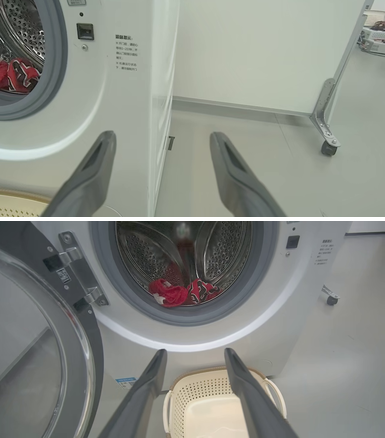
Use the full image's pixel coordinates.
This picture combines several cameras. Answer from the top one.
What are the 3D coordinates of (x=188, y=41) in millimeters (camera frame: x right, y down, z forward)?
(-15, -239, 878)

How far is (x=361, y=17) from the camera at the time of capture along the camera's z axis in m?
0.821

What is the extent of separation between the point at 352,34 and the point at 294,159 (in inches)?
17.30

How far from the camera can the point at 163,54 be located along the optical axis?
14.64 inches

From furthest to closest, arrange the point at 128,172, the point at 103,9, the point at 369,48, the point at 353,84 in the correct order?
the point at 369,48, the point at 353,84, the point at 128,172, the point at 103,9

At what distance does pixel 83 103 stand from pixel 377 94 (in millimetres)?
1642

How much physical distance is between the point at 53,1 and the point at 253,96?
83.3 centimetres

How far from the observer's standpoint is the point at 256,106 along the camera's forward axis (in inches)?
40.15

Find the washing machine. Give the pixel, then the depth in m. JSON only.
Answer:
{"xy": [134, 102], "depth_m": 0.327}

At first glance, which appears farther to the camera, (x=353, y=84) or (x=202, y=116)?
(x=353, y=84)

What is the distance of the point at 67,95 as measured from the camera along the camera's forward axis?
1.119 feet

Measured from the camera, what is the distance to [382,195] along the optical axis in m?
0.780

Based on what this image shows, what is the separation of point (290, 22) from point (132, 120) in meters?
0.695

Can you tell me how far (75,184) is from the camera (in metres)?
0.068

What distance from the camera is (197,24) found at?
84.8 centimetres

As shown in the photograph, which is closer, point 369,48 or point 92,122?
point 92,122

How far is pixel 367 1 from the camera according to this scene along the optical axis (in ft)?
2.606

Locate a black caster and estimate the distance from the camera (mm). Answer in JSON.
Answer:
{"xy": [328, 148], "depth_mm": 912}

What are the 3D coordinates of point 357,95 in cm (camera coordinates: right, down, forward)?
(88.5, -7.0, 144.6)
